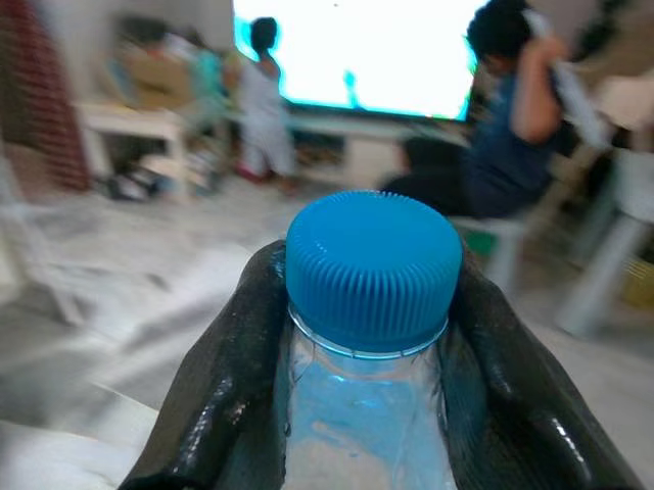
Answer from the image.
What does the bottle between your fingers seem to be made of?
Clear plastic

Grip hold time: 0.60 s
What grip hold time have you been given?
The grip hold time is 0.60 s.

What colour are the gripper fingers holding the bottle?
Black

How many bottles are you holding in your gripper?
One

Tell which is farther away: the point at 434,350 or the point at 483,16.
the point at 483,16

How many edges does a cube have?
A cube has twelve edges.

